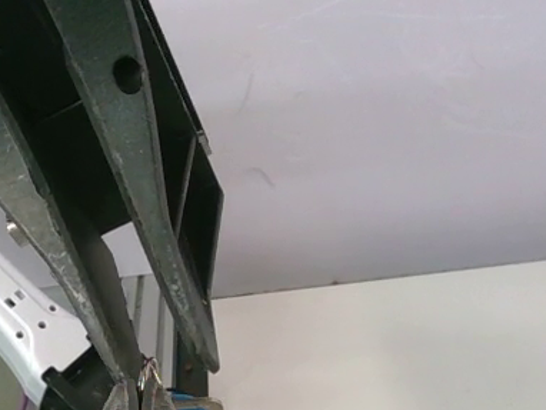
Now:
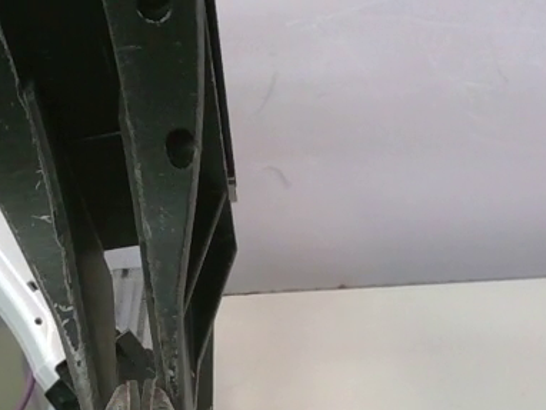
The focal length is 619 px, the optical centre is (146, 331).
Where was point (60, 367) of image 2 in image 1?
[46, 375]
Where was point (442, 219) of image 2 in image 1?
[429, 209]
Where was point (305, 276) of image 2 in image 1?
[297, 274]
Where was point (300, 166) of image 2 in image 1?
[284, 165]
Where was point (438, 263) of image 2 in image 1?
[429, 253]
